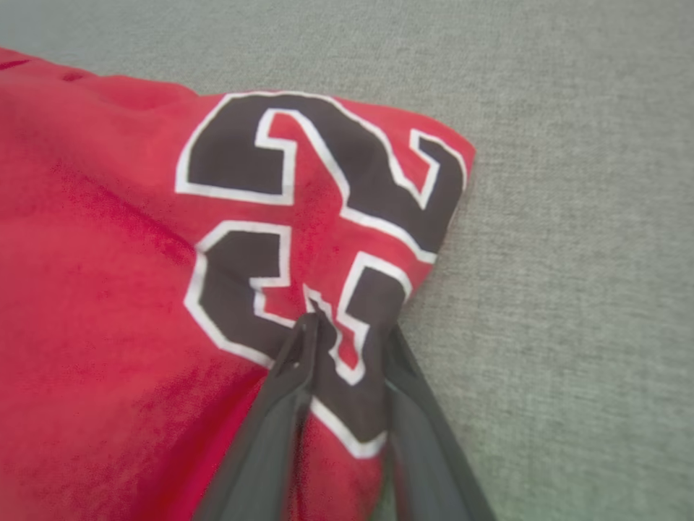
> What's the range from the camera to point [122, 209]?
That's 92 mm.
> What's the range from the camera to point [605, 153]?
That's 110 mm.
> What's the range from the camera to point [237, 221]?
That's 86 mm.
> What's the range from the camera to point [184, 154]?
That's 86 mm.
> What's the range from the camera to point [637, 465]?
That's 70 mm.
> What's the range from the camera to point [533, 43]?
That's 144 mm.
